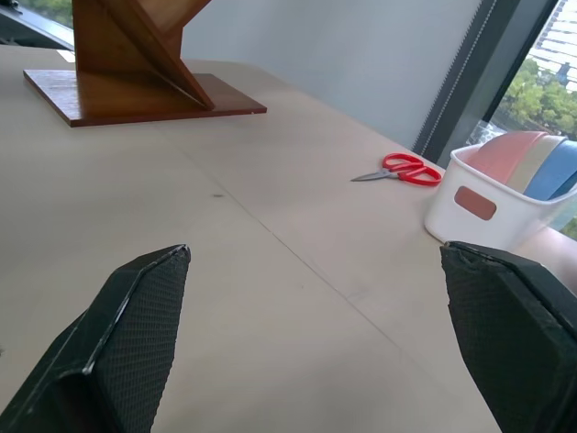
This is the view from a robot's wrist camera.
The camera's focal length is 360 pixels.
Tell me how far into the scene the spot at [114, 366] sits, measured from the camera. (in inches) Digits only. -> 2.4
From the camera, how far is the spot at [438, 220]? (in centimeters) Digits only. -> 36.7
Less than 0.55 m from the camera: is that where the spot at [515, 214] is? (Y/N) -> Y
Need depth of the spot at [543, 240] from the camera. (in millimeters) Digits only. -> 462
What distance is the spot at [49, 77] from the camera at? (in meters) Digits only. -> 0.444
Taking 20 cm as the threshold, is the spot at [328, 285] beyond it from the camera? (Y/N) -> Y
